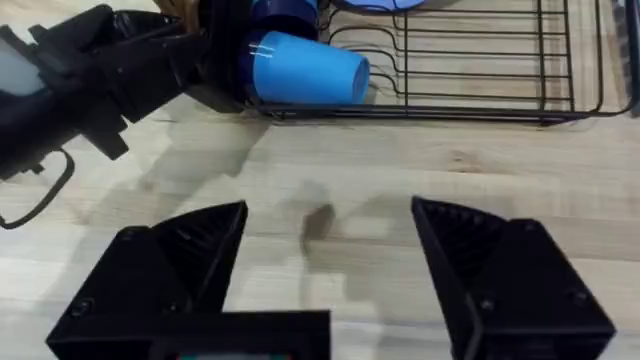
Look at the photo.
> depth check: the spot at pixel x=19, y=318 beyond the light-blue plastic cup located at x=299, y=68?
yes
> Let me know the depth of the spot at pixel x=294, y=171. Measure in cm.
44.4 cm.
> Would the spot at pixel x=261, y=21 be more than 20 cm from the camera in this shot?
yes
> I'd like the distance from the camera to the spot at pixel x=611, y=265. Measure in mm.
411 mm.
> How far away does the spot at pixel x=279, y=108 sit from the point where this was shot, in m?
Its depth is about 0.377 m.
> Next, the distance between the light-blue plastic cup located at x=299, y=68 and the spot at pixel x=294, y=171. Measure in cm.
About 13.3 cm apart.
